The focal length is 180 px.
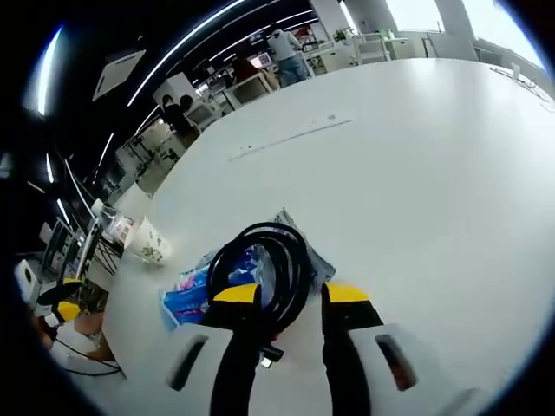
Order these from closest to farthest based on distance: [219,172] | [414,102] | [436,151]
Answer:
[436,151], [414,102], [219,172]

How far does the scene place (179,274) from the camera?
0.764 feet

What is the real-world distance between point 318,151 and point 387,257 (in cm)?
19.7

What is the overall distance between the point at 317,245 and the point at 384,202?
8.3 cm

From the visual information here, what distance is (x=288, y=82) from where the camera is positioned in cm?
223.8

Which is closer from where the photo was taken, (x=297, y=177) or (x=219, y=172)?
(x=297, y=177)

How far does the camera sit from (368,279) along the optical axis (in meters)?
0.131

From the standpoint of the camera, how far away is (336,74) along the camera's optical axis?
632 mm

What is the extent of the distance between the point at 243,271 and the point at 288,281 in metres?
0.051

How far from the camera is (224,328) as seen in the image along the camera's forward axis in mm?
61

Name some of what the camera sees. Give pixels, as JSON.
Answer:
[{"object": "black cable coil", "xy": [259, 269]}]

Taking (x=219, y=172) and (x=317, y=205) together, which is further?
(x=219, y=172)

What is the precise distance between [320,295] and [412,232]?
0.100 metres

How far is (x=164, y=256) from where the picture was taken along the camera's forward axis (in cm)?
26.4

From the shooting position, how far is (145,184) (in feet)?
11.305

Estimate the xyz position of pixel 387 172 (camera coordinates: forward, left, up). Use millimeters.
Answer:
(193, -120, 35)

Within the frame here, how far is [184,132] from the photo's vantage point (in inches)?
115.16

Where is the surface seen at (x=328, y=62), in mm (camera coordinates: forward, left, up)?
(2141, -642, 2133)
